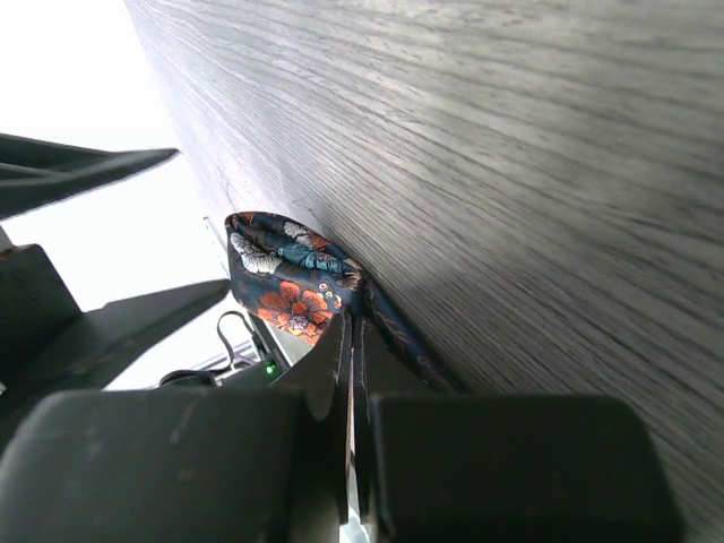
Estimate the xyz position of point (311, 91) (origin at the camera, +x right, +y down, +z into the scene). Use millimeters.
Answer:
(-16, -54, 132)

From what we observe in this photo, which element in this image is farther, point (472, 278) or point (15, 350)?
point (15, 350)

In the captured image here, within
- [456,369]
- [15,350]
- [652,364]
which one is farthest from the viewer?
[15,350]

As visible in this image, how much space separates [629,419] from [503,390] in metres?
0.07

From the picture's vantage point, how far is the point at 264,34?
0.486 ft

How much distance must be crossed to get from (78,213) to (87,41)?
0.22m

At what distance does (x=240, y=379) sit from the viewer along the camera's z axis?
18.14 inches

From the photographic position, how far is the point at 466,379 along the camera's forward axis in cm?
11.8

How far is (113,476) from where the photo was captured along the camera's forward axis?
3.0 cm

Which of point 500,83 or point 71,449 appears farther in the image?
point 500,83

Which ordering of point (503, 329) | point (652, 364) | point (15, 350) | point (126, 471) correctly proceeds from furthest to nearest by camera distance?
point (15, 350)
point (503, 329)
point (652, 364)
point (126, 471)

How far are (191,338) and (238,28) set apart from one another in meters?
0.70

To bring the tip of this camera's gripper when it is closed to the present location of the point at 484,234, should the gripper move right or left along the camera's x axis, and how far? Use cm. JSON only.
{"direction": "right", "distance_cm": 2.6}

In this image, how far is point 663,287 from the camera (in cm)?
5.8

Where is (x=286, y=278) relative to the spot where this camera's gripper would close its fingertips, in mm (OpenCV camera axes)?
(-24, -15, 5)

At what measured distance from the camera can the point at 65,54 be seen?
481 mm

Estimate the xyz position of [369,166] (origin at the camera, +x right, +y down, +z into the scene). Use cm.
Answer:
(0.2, -2.8, 11.8)

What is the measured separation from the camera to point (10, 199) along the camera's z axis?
139 mm

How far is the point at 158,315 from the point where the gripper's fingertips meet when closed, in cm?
9.0

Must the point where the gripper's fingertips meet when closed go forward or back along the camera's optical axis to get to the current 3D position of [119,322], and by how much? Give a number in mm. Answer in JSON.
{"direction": "forward", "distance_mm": 39}

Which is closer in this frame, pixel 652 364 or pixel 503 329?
pixel 652 364

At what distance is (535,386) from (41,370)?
0.18 meters

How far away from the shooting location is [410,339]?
129 millimetres

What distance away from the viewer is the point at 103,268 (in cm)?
64.6

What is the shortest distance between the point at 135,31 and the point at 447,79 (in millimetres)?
558

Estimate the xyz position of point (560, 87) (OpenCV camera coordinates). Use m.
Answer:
(0.027, -0.025, 0.059)

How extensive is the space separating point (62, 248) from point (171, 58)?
38.5 cm
